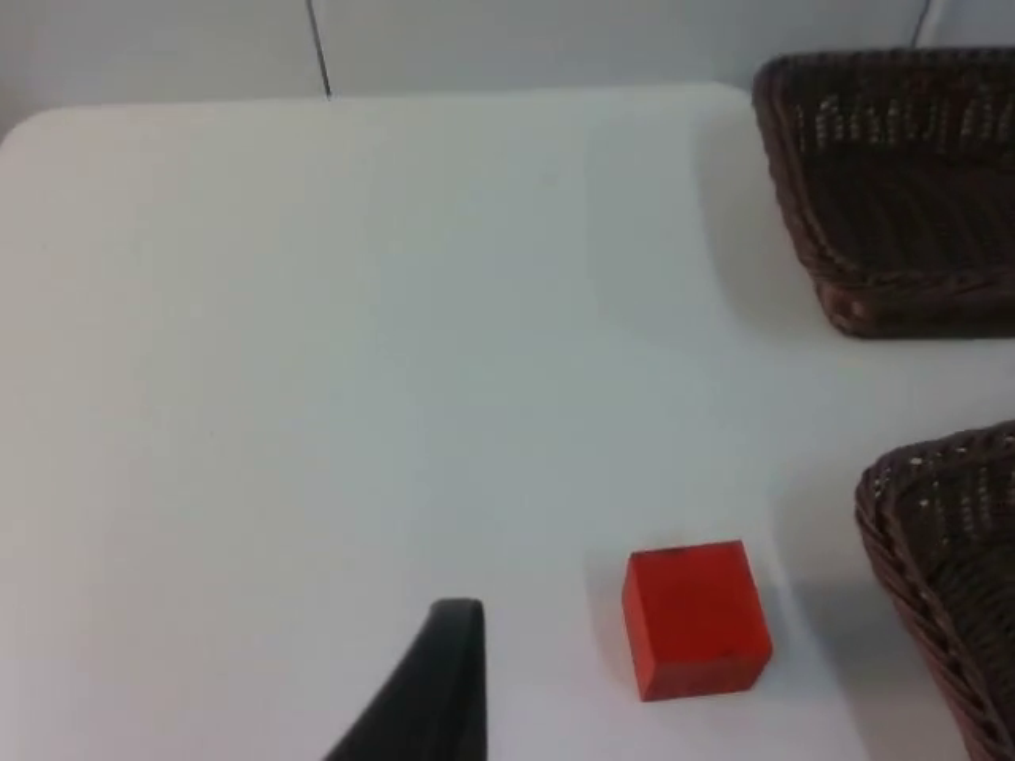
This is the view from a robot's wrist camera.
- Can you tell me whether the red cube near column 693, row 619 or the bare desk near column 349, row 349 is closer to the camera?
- Closer: the red cube
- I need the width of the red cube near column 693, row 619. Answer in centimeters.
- About 5.9 cm across.
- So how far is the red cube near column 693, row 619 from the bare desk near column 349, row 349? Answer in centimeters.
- That's roughly 24.7 cm.
